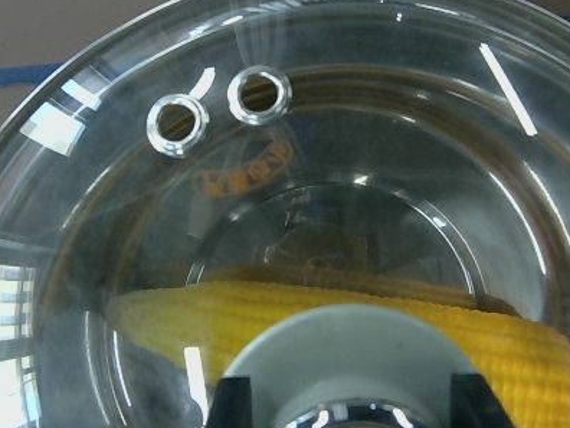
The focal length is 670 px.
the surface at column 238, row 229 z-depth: 28.4 cm
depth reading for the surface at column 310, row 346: 15.7 cm
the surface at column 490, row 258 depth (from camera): 28.3 cm
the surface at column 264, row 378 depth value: 15.5 cm
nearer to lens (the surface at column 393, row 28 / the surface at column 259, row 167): the surface at column 393, row 28
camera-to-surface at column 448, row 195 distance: 27.8 cm
